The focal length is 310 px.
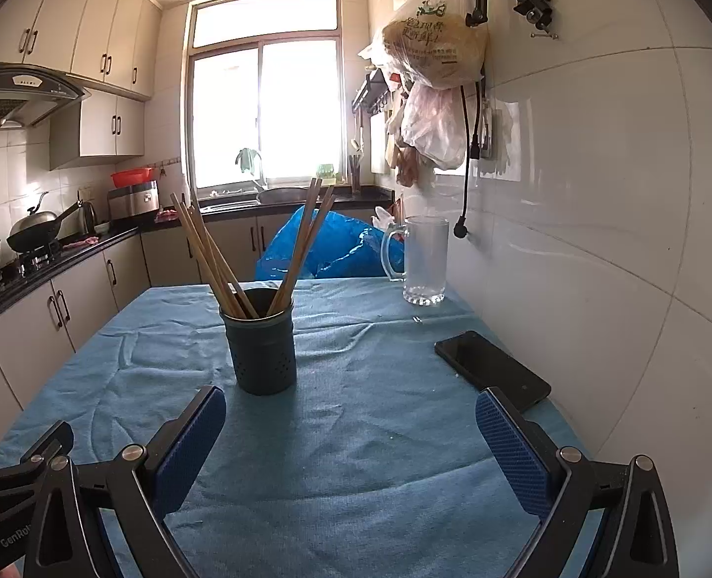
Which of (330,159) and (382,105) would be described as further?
(330,159)

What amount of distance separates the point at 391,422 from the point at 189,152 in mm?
2291

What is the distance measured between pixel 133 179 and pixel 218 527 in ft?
6.970

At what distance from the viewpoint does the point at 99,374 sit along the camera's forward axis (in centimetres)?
31.2

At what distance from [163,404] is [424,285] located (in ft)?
1.496

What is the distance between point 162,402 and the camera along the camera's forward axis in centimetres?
28.9

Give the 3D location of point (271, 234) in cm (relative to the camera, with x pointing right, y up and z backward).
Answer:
(-44.0, 28.4, -152.2)

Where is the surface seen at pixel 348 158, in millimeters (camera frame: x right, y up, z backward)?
(-49, 877, -1912)

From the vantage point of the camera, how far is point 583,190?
34.3 centimetres

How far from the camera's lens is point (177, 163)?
5.784ft

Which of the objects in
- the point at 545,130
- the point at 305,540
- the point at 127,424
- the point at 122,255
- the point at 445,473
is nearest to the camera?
the point at 305,540

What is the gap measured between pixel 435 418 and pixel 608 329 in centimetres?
28.3

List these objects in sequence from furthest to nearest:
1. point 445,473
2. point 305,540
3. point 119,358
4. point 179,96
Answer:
point 179,96 > point 119,358 > point 445,473 > point 305,540

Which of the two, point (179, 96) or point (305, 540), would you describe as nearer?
point (305, 540)

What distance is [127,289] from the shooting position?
1.272 metres

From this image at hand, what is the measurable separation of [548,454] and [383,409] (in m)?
0.256

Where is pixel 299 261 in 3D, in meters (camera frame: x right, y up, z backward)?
(-0.058, 0.029, -0.310)

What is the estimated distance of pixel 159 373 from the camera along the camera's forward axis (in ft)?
1.106

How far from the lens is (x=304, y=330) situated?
459 mm

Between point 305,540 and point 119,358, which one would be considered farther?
point 119,358

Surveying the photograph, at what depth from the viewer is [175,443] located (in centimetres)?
6.7

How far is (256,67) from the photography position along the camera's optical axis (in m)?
1.677

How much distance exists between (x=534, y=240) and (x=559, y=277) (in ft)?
0.309
